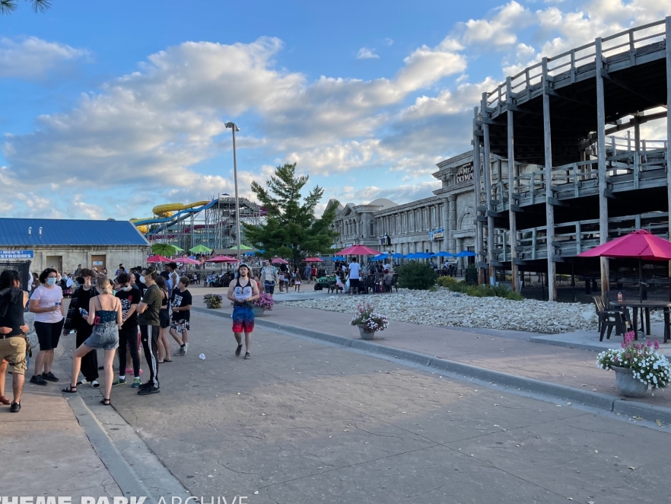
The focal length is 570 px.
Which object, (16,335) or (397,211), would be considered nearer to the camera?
(16,335)

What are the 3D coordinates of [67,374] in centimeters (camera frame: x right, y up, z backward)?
(-458, -210, -988)

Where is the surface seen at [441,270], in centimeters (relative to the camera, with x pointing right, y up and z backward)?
(913, -160, -4894)

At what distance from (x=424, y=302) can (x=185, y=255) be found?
171 ft

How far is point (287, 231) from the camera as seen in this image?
34.8 m

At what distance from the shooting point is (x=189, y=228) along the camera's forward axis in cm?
7866

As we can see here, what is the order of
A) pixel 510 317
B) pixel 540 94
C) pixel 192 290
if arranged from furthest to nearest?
pixel 192 290, pixel 540 94, pixel 510 317

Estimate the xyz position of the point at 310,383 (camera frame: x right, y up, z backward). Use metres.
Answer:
(-0.38, -1.96, -8.59)

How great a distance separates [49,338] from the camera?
344 inches

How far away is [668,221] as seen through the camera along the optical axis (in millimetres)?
21092

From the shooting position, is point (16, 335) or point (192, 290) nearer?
point (16, 335)

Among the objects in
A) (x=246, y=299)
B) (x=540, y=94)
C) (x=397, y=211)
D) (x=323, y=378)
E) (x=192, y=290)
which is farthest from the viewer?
(x=397, y=211)

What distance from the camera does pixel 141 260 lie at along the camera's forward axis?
50900 millimetres

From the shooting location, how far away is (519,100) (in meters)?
24.5

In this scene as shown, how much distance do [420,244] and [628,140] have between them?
36202 millimetres

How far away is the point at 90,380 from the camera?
28.8 ft

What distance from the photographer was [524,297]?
23155 millimetres

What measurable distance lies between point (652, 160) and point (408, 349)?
20.9 m

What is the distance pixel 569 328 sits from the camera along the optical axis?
1349 centimetres

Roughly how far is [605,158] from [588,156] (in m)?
10.5

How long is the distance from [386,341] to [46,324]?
6.58 meters

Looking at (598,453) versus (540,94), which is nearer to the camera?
(598,453)

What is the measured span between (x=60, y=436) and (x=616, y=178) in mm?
20594
